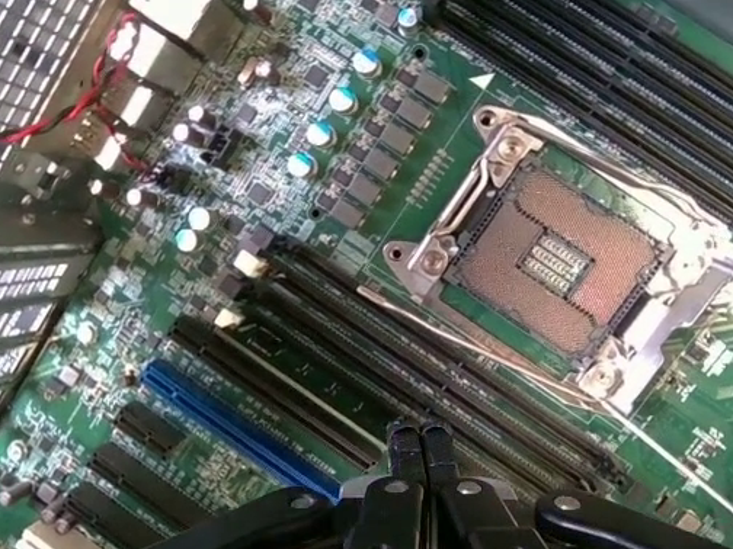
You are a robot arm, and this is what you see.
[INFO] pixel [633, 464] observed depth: 19.8 centimetres
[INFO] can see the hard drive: no
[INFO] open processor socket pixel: [553, 254]
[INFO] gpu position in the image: can't see any gpu
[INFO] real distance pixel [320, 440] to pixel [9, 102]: 14.6 centimetres
